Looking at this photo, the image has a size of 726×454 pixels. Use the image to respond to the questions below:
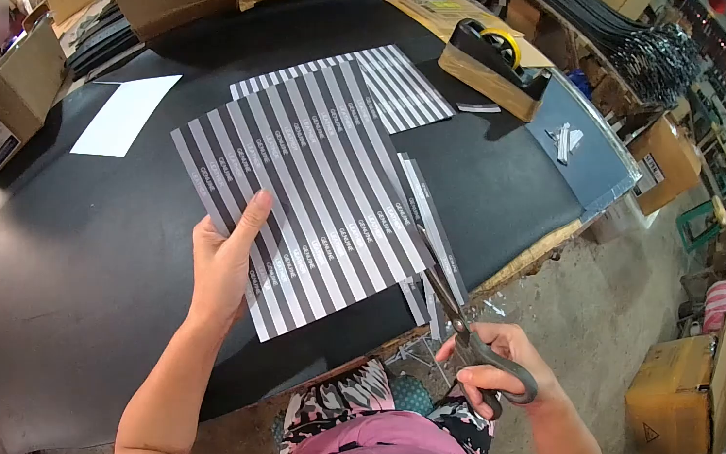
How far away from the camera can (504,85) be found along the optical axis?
1.445 feet

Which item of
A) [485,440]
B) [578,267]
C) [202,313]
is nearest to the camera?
[202,313]

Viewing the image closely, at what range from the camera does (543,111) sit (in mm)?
490

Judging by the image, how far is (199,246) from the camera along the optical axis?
0.23 metres

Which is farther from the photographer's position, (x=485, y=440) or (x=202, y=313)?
(x=485, y=440)

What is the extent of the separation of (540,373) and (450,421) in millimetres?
348

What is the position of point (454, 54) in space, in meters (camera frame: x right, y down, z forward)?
(0.166, -0.314, 0.458)

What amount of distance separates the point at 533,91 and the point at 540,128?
0.08 m

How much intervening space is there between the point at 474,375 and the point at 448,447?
25.2 cm

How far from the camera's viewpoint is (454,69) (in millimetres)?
478

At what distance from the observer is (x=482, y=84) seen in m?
0.46

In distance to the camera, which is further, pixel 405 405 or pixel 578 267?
pixel 578 267

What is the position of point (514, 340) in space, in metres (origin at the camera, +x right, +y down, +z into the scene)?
(0.140, 0.102, 0.234)

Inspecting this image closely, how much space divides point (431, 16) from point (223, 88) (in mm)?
542

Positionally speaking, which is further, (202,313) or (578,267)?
(578,267)

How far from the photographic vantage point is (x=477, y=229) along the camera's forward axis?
0.37 meters

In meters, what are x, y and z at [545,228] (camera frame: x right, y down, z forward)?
(0.266, -0.002, 0.377)

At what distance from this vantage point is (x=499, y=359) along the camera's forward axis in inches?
8.25

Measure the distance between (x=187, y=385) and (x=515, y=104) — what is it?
61.6 centimetres

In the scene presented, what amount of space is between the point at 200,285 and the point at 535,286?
131.5cm

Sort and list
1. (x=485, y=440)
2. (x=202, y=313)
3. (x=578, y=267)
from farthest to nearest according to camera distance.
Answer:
(x=578, y=267), (x=485, y=440), (x=202, y=313)

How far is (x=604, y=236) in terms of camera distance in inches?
48.14

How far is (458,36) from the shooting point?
1.417 feet
